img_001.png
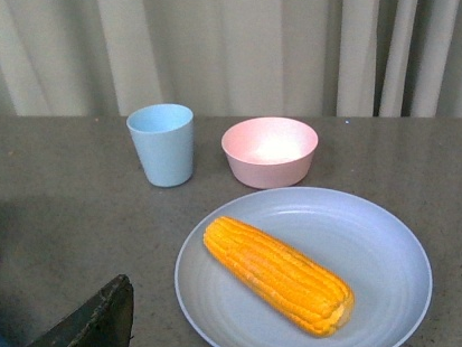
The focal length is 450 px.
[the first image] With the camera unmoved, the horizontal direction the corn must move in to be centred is left.
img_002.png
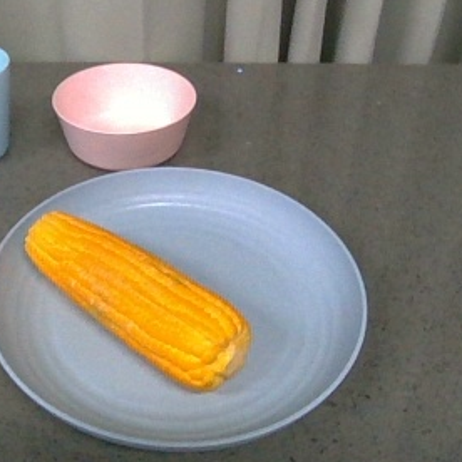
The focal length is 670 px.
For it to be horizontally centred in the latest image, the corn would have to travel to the right.
